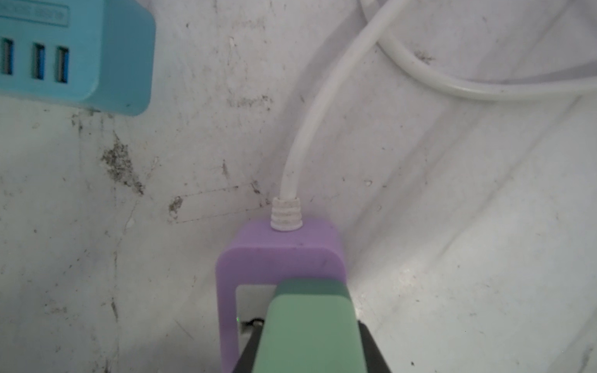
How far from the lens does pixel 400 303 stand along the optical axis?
134 mm

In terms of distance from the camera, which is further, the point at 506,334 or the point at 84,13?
the point at 506,334

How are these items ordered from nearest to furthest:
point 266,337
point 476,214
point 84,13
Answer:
point 266,337 < point 84,13 < point 476,214

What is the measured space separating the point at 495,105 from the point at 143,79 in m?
0.169

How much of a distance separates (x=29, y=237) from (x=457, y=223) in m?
0.225

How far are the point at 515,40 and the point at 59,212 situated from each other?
24.2 cm

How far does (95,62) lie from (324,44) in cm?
9.5

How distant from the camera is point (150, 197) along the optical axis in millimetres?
138

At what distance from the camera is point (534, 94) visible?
0.376ft

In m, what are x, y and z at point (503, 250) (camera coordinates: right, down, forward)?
(0.103, 0.030, 0.128)

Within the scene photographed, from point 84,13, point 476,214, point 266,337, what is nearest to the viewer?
point 266,337

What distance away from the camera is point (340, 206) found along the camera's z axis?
0.432ft

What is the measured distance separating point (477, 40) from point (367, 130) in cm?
6.4

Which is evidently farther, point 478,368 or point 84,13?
point 478,368

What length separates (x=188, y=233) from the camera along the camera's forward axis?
139 mm

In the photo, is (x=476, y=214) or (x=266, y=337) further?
(x=476, y=214)

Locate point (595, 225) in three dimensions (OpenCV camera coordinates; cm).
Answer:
(14.7, 1.8, 12.4)

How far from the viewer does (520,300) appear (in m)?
0.129

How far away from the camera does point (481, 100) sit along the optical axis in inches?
4.83

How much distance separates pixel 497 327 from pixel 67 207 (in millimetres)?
232

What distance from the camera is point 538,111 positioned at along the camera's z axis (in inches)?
4.77

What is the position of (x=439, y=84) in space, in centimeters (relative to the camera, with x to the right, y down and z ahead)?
(6.5, -4.4, 11.9)

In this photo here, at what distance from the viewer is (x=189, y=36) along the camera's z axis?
0.130m
